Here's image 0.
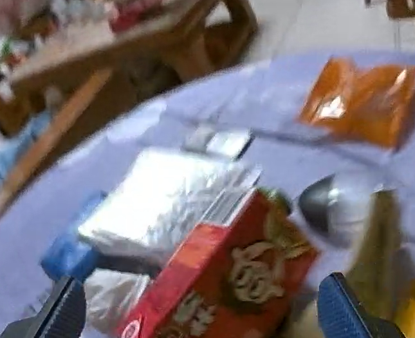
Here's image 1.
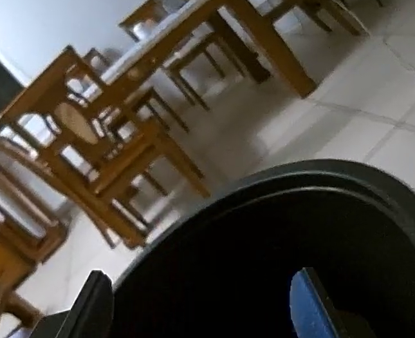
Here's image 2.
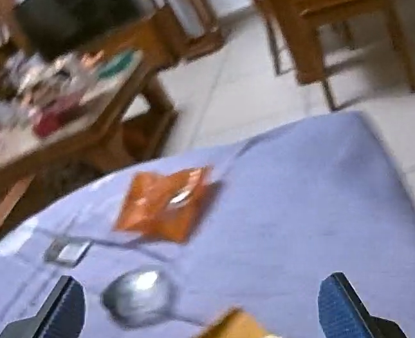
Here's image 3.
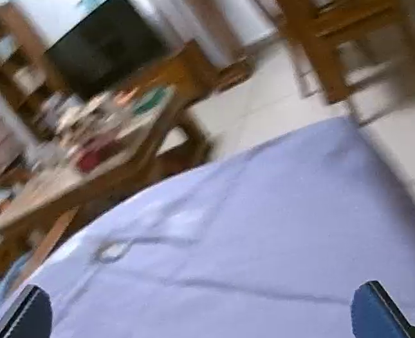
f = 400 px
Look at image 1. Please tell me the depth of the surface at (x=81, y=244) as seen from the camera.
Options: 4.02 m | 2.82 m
2.82 m
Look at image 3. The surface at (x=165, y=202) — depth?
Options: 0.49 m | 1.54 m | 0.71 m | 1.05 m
0.49 m
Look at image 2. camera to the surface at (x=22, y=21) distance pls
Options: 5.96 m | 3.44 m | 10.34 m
3.44 m
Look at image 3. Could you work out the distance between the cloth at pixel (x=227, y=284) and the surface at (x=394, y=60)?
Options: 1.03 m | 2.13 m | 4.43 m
2.13 m
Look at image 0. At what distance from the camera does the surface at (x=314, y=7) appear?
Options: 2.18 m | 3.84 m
2.18 m
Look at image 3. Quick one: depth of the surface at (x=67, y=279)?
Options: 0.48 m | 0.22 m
0.48 m
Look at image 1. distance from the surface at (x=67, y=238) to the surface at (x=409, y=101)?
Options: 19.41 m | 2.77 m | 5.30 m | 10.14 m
2.77 m
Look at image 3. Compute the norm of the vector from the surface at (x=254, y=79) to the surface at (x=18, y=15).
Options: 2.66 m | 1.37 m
2.66 m
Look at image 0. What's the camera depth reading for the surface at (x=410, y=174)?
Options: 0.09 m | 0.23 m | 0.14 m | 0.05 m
0.23 m
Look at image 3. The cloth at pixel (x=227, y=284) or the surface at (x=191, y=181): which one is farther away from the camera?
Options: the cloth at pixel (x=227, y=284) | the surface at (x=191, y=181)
the surface at (x=191, y=181)
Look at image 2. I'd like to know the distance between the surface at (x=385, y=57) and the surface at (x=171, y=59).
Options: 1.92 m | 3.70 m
1.92 m
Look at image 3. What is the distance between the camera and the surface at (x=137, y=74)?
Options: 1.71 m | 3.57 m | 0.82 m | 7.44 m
3.57 m
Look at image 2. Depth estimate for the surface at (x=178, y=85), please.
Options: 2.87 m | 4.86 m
2.87 m
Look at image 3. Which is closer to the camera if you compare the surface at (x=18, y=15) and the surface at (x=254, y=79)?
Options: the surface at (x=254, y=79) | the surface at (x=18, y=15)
the surface at (x=254, y=79)
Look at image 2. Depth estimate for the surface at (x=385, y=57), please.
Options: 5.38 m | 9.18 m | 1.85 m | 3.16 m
1.85 m
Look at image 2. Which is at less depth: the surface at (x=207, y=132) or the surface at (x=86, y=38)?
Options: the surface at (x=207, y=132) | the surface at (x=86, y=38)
the surface at (x=207, y=132)
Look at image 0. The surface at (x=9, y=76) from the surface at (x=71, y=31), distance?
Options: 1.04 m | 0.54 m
0.54 m
